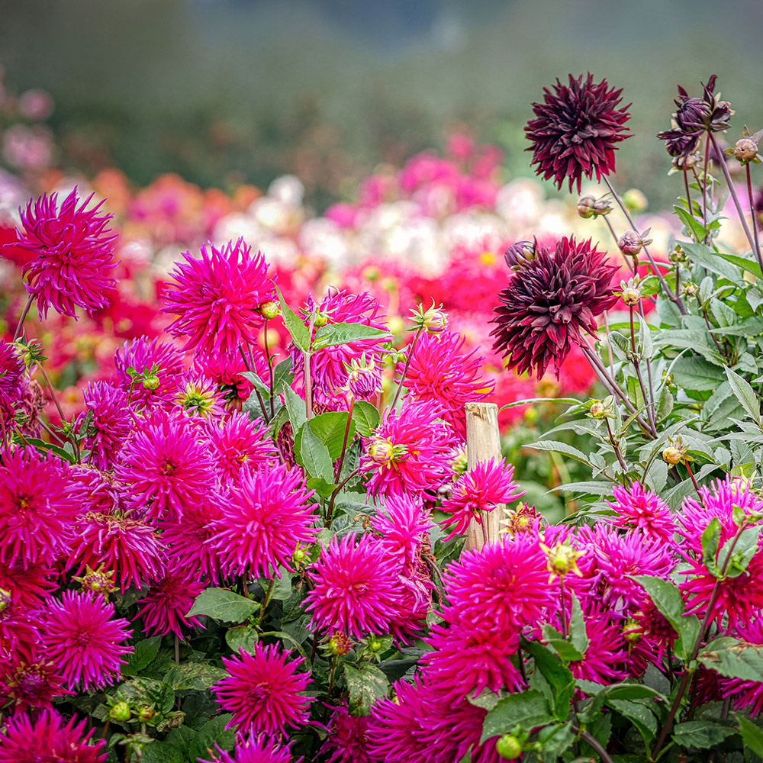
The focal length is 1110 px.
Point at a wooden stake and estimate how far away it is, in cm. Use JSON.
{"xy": [477, 453], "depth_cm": 122.3}
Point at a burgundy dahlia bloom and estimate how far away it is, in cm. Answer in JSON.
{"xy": [552, 305], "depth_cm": 117.4}
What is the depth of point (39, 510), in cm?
108.3
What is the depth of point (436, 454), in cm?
121.3
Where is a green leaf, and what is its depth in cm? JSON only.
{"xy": [347, 334], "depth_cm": 119.3}
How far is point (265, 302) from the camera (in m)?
1.213
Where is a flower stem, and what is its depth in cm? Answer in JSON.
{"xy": [646, 251], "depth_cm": 139.9}
